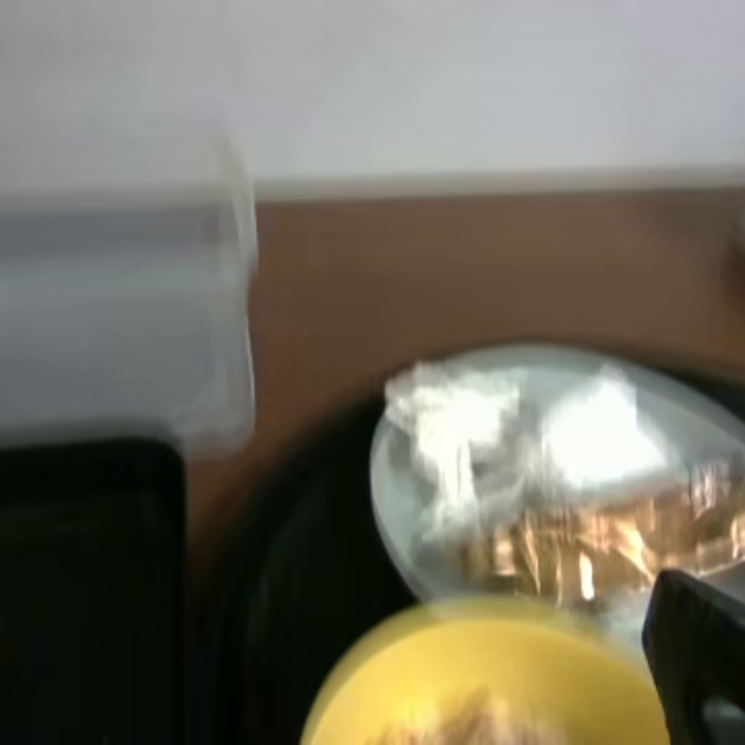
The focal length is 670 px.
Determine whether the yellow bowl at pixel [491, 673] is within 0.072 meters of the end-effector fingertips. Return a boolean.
false
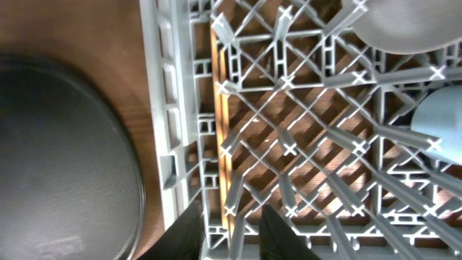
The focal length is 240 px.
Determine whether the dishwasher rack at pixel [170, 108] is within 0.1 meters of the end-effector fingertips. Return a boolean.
false
